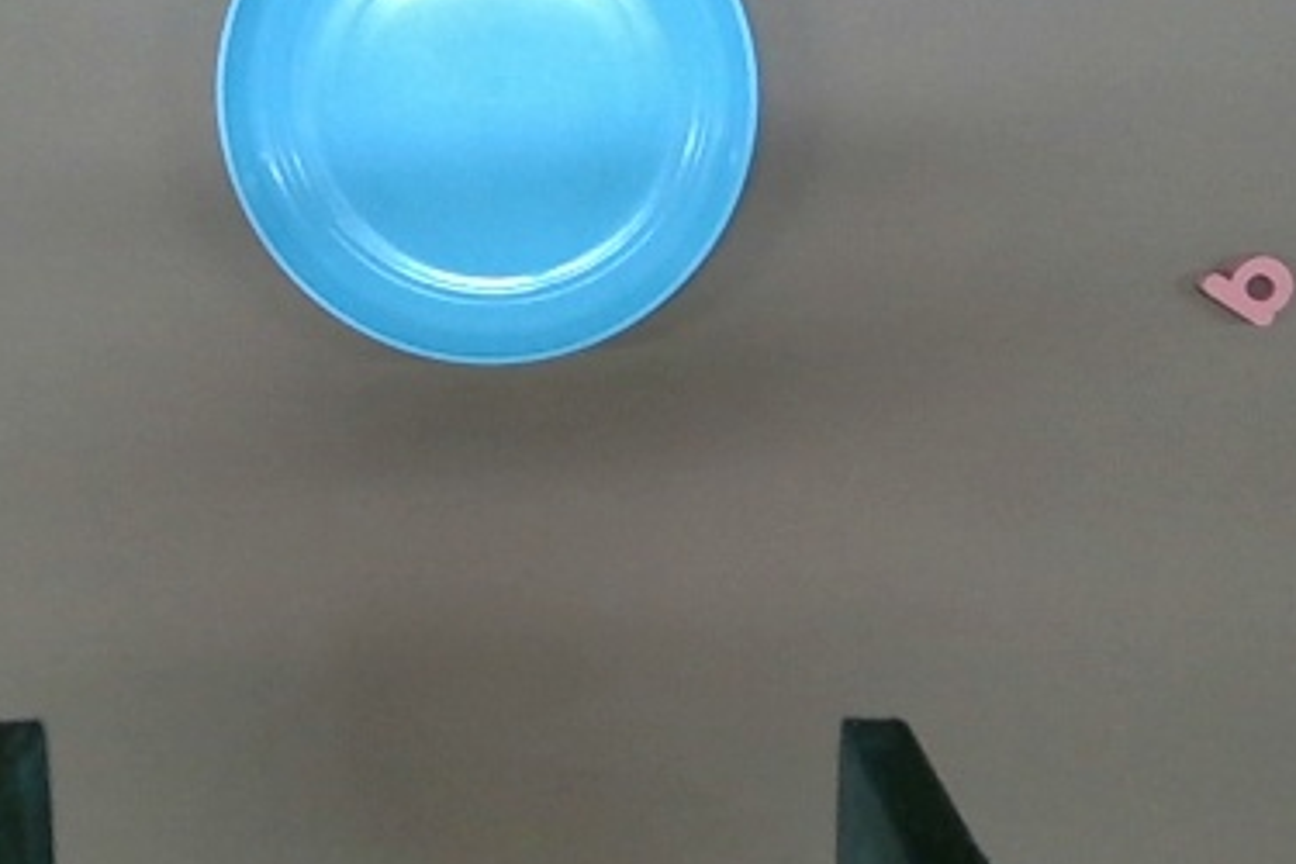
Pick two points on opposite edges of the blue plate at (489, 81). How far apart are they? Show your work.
Physical size: about 19.7 cm
Opposite edges: (219, 93), (755, 93)
Apparent size = 755 - 219 = 536 px
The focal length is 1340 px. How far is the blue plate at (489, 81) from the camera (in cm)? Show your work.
Distance = focal length * physical size / apparent size = 1340 * 19.7 / 536 = 49.2 cm
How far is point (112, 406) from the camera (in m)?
0.54
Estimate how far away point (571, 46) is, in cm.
50.6
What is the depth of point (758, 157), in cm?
51.7
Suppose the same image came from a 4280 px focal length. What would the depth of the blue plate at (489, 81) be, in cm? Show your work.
Distance = focal length * physical size / apparent size = 4280 * 19.7 / 536 = 157.3 cm
